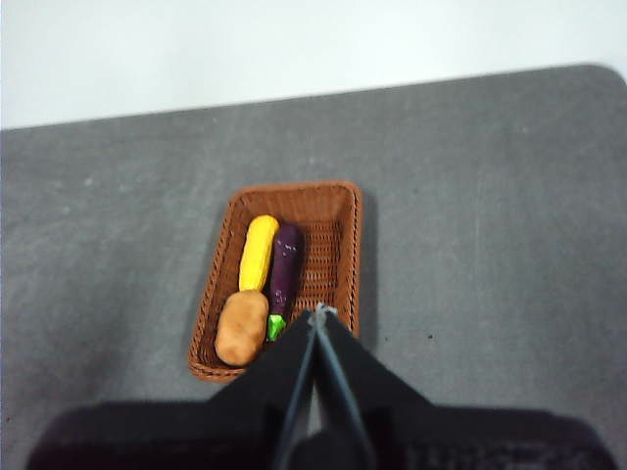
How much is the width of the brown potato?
Edge to edge, the brown potato spans 2.2 inches.
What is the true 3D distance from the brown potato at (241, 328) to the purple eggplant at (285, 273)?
The vector from the brown potato to the purple eggplant has a length of 3.8 inches.
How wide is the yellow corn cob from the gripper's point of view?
To fit around the yellow corn cob, the fingers should spread 1.5 inches.
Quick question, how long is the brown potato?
Measured end to end, the brown potato is approximately 3.6 inches.
